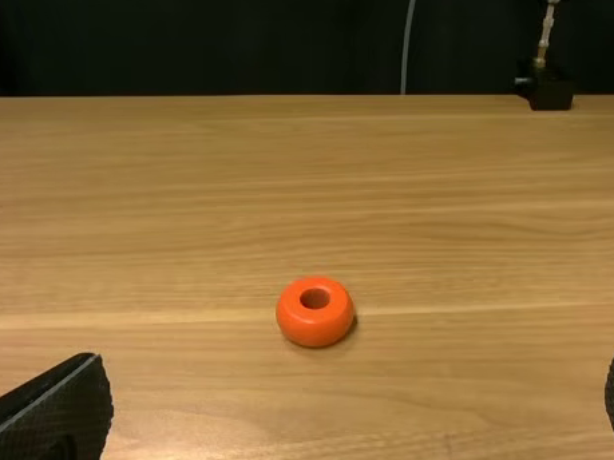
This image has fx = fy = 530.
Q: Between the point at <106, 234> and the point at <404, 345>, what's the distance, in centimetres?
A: ~22.7 cm
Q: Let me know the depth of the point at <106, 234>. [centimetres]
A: ~38.7 cm
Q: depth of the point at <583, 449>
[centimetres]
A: ~23.8 cm
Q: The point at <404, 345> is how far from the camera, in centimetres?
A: ~29.3 cm
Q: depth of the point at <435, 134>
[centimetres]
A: ~51.5 cm
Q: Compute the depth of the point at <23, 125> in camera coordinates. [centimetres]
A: ~54.5 cm
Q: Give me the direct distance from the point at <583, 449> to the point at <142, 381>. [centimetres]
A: ~21.7 cm
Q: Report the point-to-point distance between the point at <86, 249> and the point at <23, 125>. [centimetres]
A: ~24.9 cm
